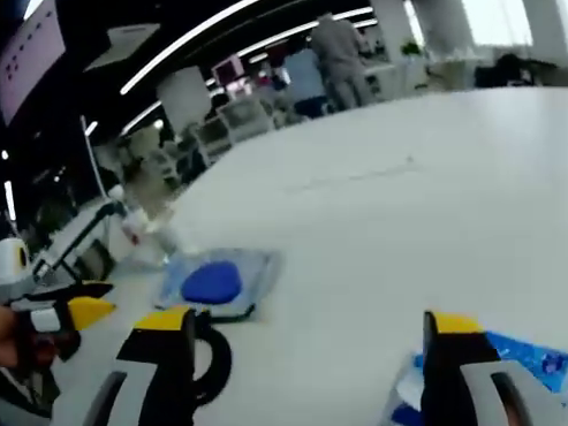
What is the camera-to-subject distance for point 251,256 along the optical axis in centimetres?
34.1

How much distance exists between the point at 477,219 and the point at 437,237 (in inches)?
2.55

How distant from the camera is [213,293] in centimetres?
30.4

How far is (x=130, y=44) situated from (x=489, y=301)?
151.14 inches

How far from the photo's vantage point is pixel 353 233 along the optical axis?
0.32 meters

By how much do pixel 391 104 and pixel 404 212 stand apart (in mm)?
704

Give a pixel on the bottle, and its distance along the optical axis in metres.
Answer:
[136, 226], 0.396 metres

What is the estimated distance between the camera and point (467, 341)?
0.07m

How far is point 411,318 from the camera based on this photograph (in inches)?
7.31

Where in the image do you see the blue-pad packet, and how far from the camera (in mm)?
(216, 281), 323 mm

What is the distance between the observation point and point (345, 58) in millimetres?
2085

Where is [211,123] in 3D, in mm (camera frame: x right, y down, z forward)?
(-823, -984, 2517)

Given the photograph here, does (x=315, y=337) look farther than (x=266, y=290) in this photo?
No

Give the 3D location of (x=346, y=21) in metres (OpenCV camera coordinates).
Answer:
(0.604, -2.016, 1.920)

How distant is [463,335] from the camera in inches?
2.77

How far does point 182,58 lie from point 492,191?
6.04 meters

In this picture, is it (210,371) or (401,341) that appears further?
(210,371)

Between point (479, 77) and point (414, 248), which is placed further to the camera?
point (479, 77)

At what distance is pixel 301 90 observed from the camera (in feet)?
7.75

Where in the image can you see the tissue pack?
(545, 363)

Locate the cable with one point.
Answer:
(209, 357)
